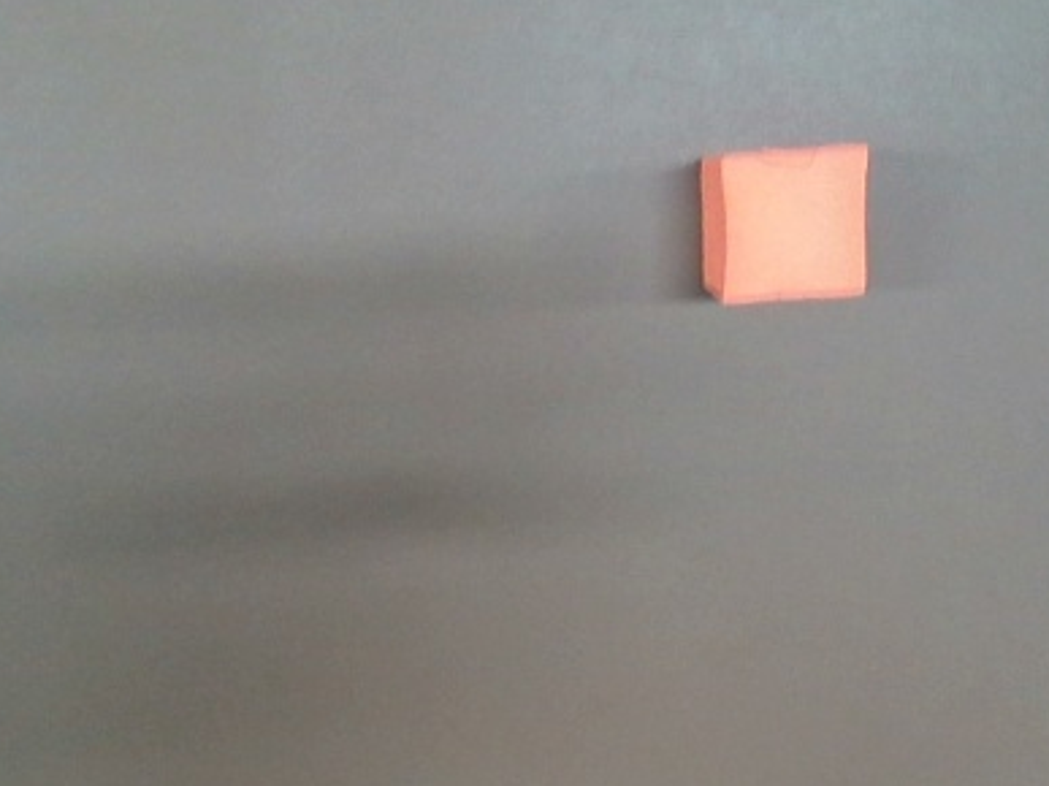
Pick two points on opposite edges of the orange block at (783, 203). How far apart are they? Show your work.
Physical size ≈ 6.4 cm
Edge pixels: (782, 149), (787, 303)
Size in the image = √((787 - 782)² + (303 - 149)²) = 154 px
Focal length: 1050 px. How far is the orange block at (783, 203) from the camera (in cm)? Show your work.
Depth = focal length × physical size / size in the image = 1050 × 6.4 / 154 = 43.6 cm
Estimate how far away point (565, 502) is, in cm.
53.5
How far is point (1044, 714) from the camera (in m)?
0.575
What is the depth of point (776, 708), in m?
0.574
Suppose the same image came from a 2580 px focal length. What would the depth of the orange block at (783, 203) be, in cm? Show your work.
Depth = focal length × physical size / size in the image = 2580 × 6.4 / 154 = 107.2 cm
